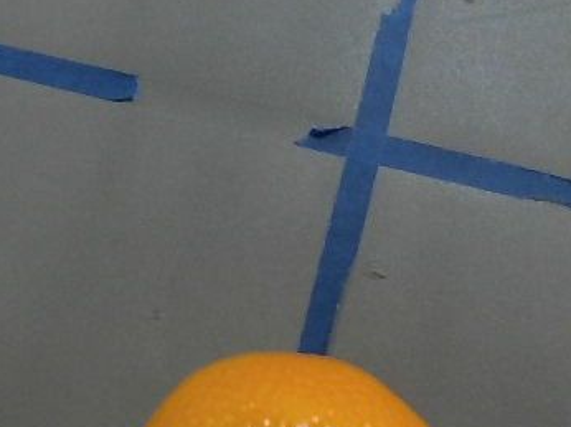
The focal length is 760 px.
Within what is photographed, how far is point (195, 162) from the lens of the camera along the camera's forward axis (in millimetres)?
225

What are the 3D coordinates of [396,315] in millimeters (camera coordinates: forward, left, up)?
(213, -31, -28)

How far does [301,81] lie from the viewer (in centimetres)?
23.2

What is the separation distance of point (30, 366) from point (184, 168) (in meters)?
0.070

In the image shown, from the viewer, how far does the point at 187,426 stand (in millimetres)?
164

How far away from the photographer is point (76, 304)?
21.3cm

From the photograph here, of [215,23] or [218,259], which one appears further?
[215,23]

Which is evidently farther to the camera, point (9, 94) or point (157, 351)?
point (9, 94)

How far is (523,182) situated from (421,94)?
4.0 cm

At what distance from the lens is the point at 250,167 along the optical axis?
0.736ft

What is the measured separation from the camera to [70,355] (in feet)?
0.684

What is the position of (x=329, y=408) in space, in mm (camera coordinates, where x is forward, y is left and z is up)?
(161, -9, -41)

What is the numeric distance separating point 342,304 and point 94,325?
6.9cm

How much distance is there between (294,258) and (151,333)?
4.5 centimetres

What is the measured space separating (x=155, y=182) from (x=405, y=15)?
0.093 m

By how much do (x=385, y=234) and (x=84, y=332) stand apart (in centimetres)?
8.9

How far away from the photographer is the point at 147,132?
227 millimetres

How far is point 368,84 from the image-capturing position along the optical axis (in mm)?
232

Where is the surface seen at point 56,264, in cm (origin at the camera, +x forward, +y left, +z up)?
(21.6, 6.5, -1.5)

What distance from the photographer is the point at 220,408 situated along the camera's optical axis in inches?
6.42

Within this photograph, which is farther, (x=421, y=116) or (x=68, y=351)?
(x=421, y=116)
